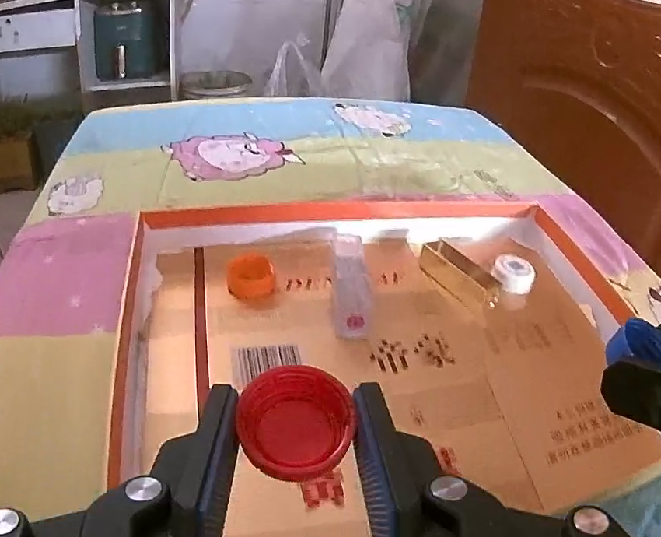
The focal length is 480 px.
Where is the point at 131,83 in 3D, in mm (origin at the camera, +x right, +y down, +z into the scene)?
(-688, -654, 1488)

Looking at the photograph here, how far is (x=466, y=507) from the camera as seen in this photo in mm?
74

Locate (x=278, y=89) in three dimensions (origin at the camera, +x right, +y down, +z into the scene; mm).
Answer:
(-140, -492, 1251)

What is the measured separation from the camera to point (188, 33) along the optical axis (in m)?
1.748

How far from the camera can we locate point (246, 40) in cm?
184.1

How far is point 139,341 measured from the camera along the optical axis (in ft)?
0.784

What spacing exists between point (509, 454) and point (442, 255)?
13.9 centimetres

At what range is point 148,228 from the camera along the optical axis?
0.971 ft

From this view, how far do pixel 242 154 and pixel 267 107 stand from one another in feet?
0.470

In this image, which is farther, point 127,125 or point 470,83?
point 470,83

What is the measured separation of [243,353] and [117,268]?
11.5 cm

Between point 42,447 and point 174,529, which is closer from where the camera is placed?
point 174,529

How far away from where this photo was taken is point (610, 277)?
35.4 cm

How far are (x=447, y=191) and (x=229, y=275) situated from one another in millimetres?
238

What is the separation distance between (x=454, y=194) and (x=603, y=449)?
0.878 ft

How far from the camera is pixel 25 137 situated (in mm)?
1452

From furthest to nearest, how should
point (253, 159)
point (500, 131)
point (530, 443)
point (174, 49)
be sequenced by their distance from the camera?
1. point (174, 49)
2. point (500, 131)
3. point (253, 159)
4. point (530, 443)

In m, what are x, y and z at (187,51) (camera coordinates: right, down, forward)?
(-0.588, -0.910, 1.793)

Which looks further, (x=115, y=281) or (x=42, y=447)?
(x=115, y=281)

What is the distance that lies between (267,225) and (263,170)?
0.417 ft

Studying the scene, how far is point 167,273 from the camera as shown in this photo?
293 millimetres

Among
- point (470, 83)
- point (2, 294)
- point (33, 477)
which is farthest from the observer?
point (470, 83)

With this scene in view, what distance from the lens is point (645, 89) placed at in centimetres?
58.7
